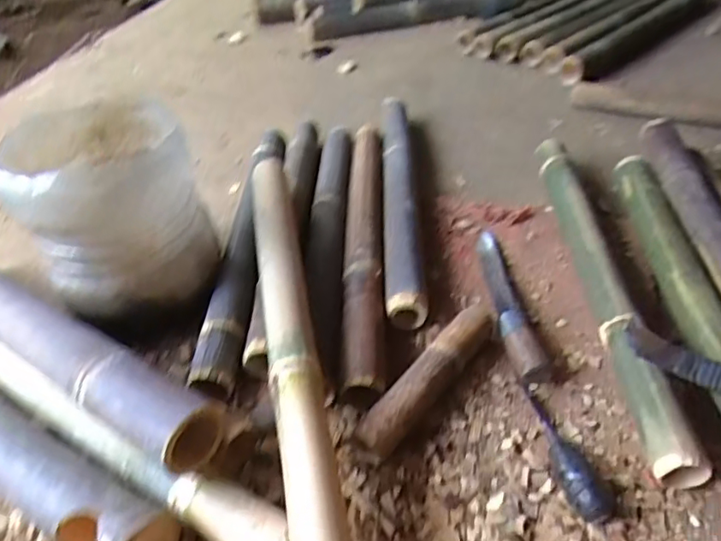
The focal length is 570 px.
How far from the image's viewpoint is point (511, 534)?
0.564 meters

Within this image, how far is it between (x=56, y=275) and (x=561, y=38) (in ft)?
3.387

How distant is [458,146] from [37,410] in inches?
32.82

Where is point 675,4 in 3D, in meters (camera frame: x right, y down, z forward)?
(0.677, -0.571, 1.219)

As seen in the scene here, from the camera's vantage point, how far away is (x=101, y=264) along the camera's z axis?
717 millimetres

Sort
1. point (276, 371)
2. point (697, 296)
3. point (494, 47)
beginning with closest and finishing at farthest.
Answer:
point (276, 371), point (697, 296), point (494, 47)

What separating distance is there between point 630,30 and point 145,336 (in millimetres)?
1112

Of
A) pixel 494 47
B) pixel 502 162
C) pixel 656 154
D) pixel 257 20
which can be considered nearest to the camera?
pixel 656 154

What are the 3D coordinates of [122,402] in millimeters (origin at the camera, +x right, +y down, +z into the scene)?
(-243, 135, 583)

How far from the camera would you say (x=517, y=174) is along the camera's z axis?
1.063m

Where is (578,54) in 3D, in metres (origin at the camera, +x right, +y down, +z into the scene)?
(0.437, -0.432, 1.136)

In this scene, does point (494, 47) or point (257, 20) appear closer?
point (494, 47)

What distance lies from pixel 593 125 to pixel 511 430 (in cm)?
65.1

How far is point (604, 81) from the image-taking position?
42.83 inches

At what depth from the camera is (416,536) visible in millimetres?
587

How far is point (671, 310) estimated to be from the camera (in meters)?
0.734

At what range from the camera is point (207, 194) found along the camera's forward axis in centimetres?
117.2

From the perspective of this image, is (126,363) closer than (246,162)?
Yes

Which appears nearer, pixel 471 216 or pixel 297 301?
pixel 297 301

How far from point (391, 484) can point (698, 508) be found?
0.313 meters

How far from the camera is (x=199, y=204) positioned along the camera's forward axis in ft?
2.792

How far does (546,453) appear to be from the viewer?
62.8cm

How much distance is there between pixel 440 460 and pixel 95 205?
499 millimetres
